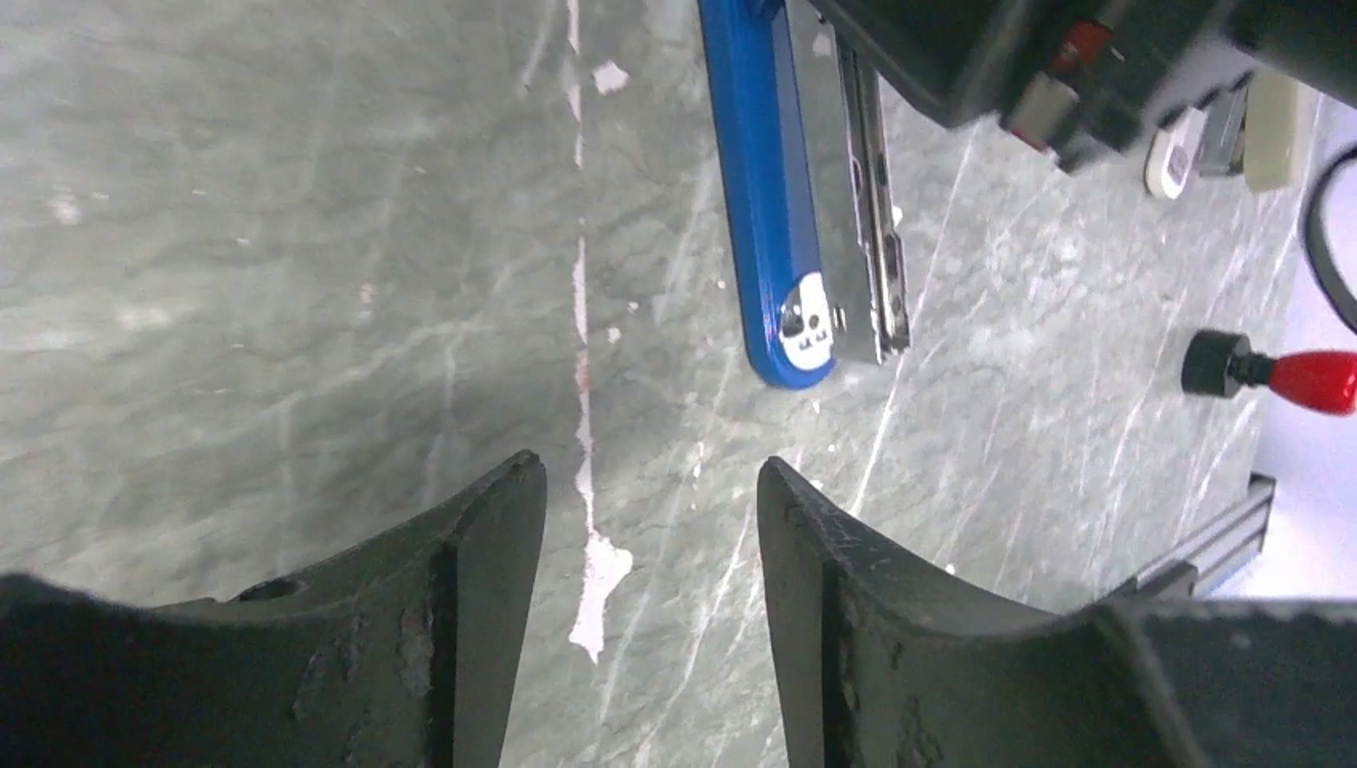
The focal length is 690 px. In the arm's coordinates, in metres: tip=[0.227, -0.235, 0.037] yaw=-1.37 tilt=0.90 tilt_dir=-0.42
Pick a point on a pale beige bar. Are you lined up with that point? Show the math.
Pale beige bar: pixel (1276, 128)
Going straight down, the gripper lands at: (576, 436)
Error right in the image ≈ 0.306 m
Error up in the image ≈ 0.102 m
Image right, in the arm's axes = (cos(yaw), sin(yaw)) = (cos(-1.37), sin(-1.37)) = (0.199, -0.980)
Image up, in the arm's axes = (-sin(yaw), cos(yaw)) = (0.980, 0.199)
Move = error right × image right + error up × image up = 0.306 × (0.199, -0.980) + 0.102 × (0.980, 0.199) = (0.161, -0.280) m
New position = tip + move = (0.227, -0.235) + (0.161, -0.280) = (0.388, -0.515) m
Distance to move = √(0.161² + (-0.280)²) = 0.323 m
Lined up (within 0.02 m)? 0.323 ≥ 0.02, so no
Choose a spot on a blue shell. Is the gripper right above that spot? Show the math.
Blue shell: pixel (765, 192)
Going straight down, the gripper lands at: (576, 436)
Error right in the image ≈ 0.049 m
Error up in the image ≈ 0.061 m
Image right, in the arm's axes = (cos(yaw), sin(yaw)) = (cos(-1.37), sin(-1.37)) = (0.199, -0.980)
Image up, in the arm's axes = (-sin(yaw), cos(yaw)) = (0.980, 0.199)
Move = error right × image right + error up × image up = 0.049 × (0.199, -0.980) + 0.061 × (0.980, 0.199) = (0.070, -0.036) m
New position = tip + move = (0.227, -0.235) + (0.070, -0.036) = (0.297, -0.271) m
Distance to move = √(0.070² + (-0.036)²) = 0.079 m
Lined up (within 0.02 m)? 0.079 ≥ 0.02, so no
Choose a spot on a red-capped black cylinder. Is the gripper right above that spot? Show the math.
Red-capped black cylinder: pixel (1276, 373)
Going straight down, the gripper lands at: (576, 436)
Error right in the image ≈ 0.418 m
Error up in the image ≈ -0.016 m (measured in the arm's xy plane; from this camera angle, the point appears above the landing spot)
Image right, in the arm's axes = (cos(yaw), sin(yaw)) = (cos(-1.37), sin(-1.37)) = (0.199, -0.980)
Image up, in the arm's axes = (-sin(yaw), cos(yaw)) = (0.980, 0.199)
Move = error right × image right + error up × image up = 0.418 × (0.199, -0.980) + (-0.016) × (0.980, 0.199) = (0.068, -0.413) m
New position = tip + move = (0.227, -0.235) + (0.068, -0.413) = (0.295, -0.648) m
Distance to move = √(0.068² + (-0.413)²) = 0.419 m
Lined up (within 0.02 m)? 0.419 ≥ 0.02, so no
